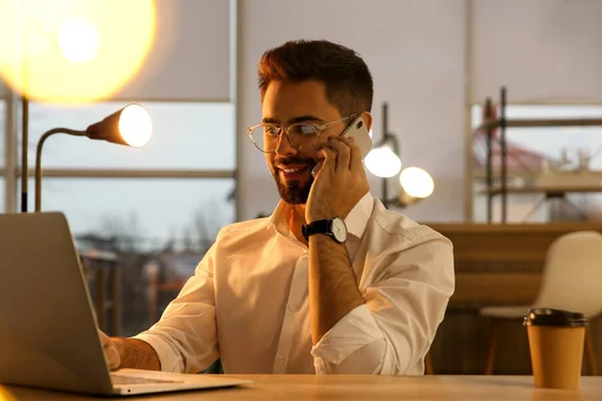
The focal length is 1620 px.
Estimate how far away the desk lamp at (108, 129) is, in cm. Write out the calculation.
Edge pixels: (34, 188), (150, 114)
Physical span: about 27.9 cm
Span in pixels = sqrt((150 - 34)^2 + (188 - 114)^2) = 138 px
Depth = focal length * physical span / span in pixels = 1620 * 27.9 / 138 = 327.5 cm
